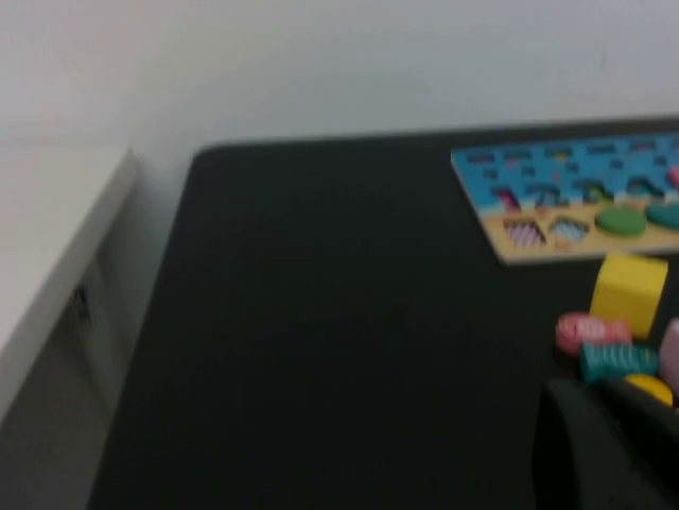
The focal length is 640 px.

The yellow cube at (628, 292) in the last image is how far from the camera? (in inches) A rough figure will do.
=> About 15 in.
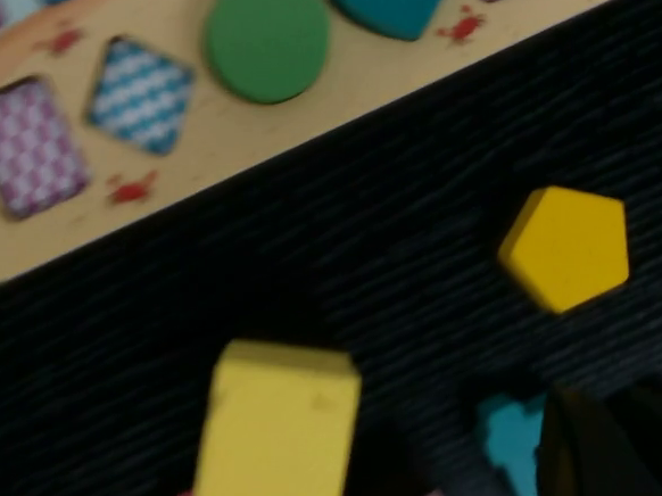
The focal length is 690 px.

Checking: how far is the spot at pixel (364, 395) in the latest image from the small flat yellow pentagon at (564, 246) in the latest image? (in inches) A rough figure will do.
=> About 3 in.
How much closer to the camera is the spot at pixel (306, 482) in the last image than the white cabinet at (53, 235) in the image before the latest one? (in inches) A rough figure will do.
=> 14 in.
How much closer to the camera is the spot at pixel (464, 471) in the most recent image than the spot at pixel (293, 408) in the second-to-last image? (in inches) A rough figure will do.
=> 6 in.
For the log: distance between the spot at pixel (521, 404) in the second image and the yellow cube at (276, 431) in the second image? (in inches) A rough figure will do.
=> About 3 in.
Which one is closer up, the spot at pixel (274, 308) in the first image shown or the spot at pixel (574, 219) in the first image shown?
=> The spot at pixel (274, 308) in the first image shown.
